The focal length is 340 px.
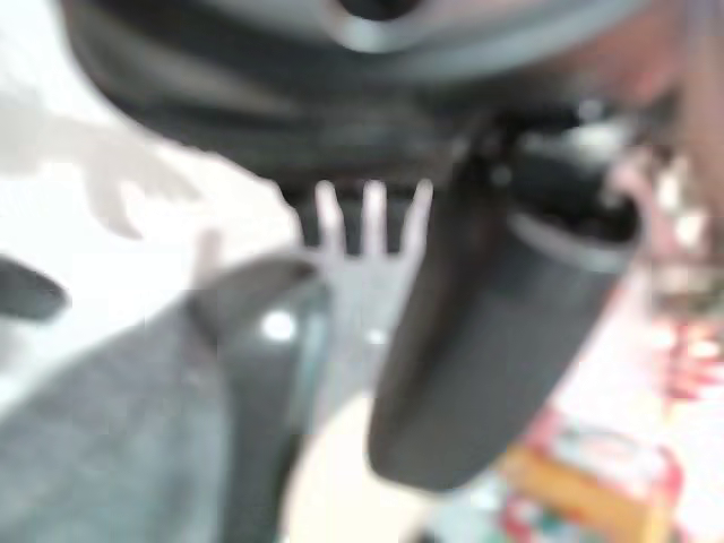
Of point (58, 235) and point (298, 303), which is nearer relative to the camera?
point (298, 303)

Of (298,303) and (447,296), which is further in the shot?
(298,303)

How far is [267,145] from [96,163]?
1.676 feet

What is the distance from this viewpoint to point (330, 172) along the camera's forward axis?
65mm

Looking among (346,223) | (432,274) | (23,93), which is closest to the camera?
(432,274)

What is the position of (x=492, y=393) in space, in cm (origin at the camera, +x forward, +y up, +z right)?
(6.2, -2.0, 2.1)

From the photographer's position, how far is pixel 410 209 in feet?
0.562

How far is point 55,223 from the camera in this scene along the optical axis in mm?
403

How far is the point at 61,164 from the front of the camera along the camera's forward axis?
402mm

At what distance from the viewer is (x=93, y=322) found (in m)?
0.438

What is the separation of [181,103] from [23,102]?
1.738 feet

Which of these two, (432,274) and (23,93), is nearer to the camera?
(432,274)

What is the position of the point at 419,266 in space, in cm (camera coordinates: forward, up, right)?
(6.9, 0.4, 0.8)

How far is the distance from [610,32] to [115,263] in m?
0.546

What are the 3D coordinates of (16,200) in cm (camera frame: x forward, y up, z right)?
(38.0, 9.6, -41.0)

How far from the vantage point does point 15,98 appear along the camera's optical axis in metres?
0.371

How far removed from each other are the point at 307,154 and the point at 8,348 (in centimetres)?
55.2

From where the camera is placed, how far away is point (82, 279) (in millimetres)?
424

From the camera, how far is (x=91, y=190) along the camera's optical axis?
421 millimetres

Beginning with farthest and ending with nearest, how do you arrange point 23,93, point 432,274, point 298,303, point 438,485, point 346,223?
point 23,93 > point 298,303 > point 346,223 > point 438,485 > point 432,274

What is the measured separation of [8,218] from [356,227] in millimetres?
457

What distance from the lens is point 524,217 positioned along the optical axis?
0.047m

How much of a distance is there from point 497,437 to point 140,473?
0.258 meters
